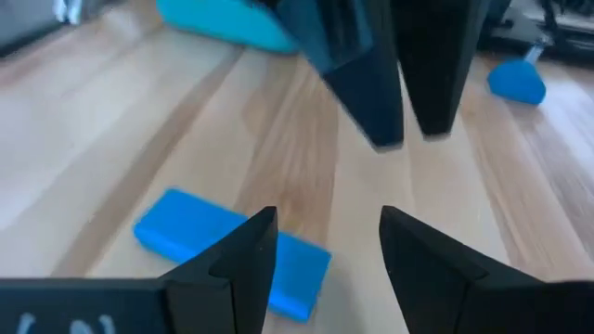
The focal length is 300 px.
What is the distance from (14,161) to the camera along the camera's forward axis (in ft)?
0.45

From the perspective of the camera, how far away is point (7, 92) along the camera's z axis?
168mm

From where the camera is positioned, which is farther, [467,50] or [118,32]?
[118,32]

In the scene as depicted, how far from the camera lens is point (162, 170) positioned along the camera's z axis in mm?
142

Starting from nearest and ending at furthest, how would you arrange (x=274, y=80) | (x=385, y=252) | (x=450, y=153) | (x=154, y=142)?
1. (x=385, y=252)
2. (x=154, y=142)
3. (x=450, y=153)
4. (x=274, y=80)

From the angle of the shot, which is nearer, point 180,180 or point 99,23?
point 180,180

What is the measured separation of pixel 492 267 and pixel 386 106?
5.7 cm

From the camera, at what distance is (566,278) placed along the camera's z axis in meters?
0.13

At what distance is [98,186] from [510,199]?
0.20 m

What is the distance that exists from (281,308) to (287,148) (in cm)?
8.4

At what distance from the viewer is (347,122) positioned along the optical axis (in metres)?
0.18

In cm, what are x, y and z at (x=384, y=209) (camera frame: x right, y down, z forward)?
(2.9, 1.4, 10.4)

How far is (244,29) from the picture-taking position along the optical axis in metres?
0.23

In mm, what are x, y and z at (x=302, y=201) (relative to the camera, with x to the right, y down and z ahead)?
(0, 15, 139)

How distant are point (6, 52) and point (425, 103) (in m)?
0.26

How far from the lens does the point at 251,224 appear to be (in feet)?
0.28

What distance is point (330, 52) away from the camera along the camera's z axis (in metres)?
0.10

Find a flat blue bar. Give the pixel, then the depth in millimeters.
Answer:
[198,228], 112 millimeters
